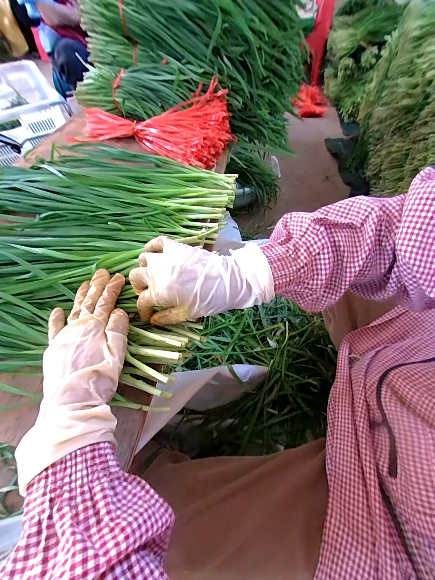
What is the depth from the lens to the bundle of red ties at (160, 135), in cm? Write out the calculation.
Opposite edges: (85, 139), (227, 105)
Physical size across the line of sight: about 31.1 cm
Apparent size = sqrt((227 - 85)^2 + (139 - 105)^2) = 146 px
Focal length: about 230 px
Distance = focal length * physical size / apparent size = 230 * 31.1 / 146 = 49.0 cm
